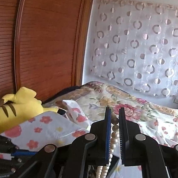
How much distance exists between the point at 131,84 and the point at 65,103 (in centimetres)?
143.3

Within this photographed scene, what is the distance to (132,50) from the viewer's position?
1.939m

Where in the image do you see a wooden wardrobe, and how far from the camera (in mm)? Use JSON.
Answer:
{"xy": [10, 32], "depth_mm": 740}

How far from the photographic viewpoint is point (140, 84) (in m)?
2.028

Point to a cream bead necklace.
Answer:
(103, 171)

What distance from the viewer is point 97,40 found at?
2.226 m

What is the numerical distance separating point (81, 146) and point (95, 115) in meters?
1.015

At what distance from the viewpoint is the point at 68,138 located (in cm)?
46.0

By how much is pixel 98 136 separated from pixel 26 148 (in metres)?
0.414

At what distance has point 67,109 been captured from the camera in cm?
97.5

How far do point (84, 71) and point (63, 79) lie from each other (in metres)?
1.234

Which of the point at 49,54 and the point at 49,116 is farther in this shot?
the point at 49,54

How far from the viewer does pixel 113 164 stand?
0.309 metres

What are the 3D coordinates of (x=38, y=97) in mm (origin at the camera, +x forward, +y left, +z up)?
(1136, 468, -86)

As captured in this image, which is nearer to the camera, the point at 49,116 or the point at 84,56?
the point at 49,116

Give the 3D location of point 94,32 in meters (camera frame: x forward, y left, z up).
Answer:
(2.213, -0.071, 1.031)

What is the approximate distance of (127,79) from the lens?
2.127 m

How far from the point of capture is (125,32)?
1.907 meters
